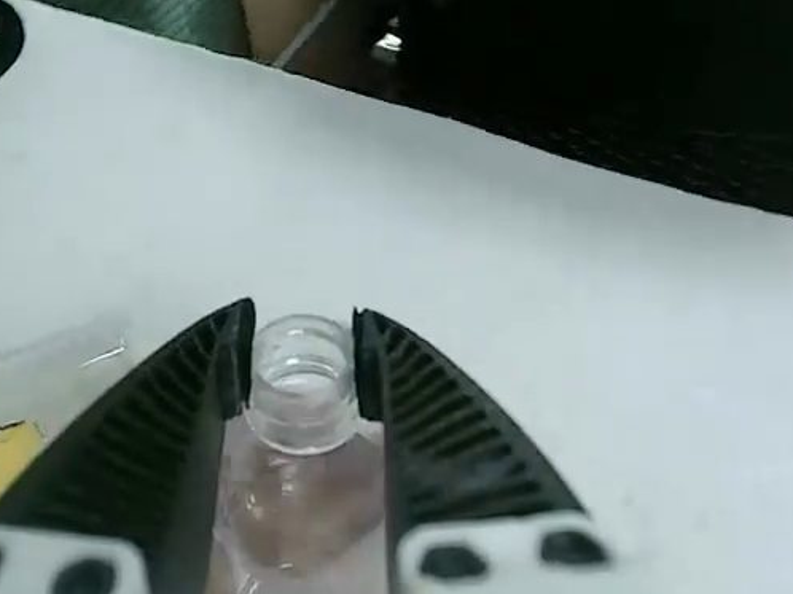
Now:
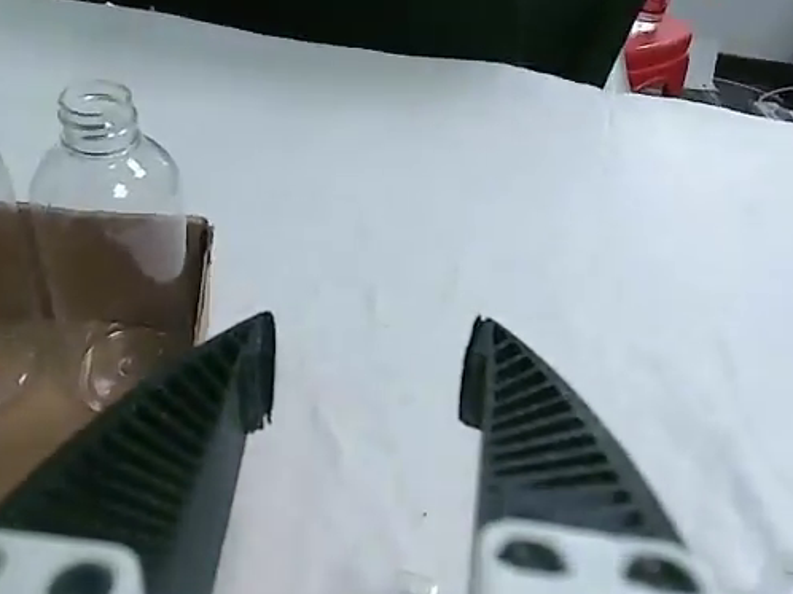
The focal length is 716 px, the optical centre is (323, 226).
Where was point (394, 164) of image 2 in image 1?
[664, 339]
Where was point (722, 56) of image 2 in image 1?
out of view
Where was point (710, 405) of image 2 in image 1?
out of view
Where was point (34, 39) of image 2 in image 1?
[339, 146]
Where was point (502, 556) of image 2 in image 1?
on the gripper
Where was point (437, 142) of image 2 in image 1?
[711, 316]
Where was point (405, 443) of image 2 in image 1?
out of view
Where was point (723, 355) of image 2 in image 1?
out of view
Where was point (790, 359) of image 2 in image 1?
out of view
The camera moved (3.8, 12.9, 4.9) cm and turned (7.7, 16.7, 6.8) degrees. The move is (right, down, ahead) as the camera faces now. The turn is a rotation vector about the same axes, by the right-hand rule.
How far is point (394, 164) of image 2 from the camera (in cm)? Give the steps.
Match in image 1: (664, 339)
Lens distortion: small
Without the rotation = (664, 339) rotated by (-7.7, -16.7, -6.8) degrees = (454, 399)
Shift in y = 399 - 164 = 235 px
Pixels from centre = 399 - 226 = 173 px
Depth = (focal length * move down - pixels from centre * move ahead) / shift = (716 * 12.9 - 173 * 4.9) / 235 = (9236.4 - 847.7) / 235 = 8388.7 / 235 = 35.7 cm
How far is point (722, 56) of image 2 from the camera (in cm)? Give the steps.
Match in image 1: out of view, so can't triangulate
Estimated depth ~ 187.9 cm
